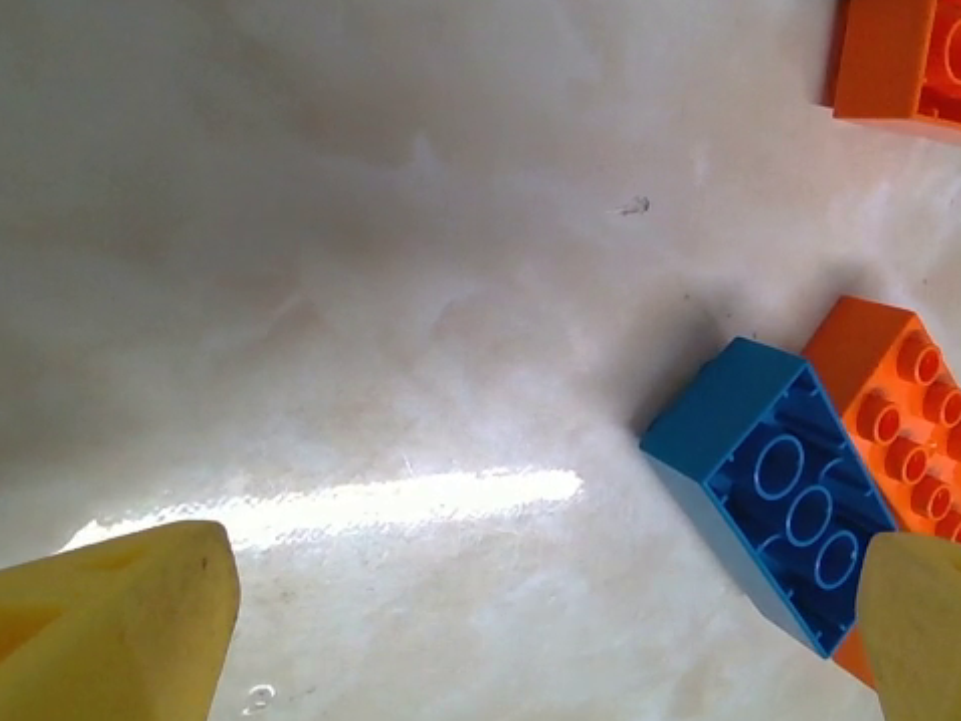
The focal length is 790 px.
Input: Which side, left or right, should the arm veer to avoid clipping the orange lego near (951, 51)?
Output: Left
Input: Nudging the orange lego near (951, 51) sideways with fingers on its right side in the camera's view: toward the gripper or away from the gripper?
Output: Toward the gripper
